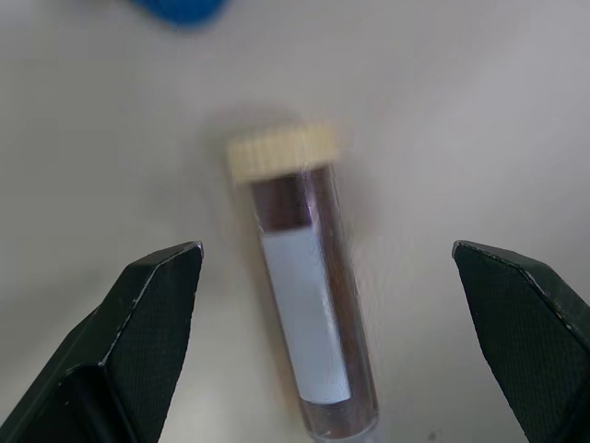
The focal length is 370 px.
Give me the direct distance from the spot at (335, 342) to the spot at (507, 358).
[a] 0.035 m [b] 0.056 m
b
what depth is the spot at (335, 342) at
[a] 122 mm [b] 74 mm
a
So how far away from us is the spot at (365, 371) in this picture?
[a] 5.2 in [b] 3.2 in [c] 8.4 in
a
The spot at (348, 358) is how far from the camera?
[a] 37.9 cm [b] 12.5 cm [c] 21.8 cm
b
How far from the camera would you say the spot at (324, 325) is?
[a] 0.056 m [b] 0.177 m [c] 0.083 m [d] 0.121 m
d
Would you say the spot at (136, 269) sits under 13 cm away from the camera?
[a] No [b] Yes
b
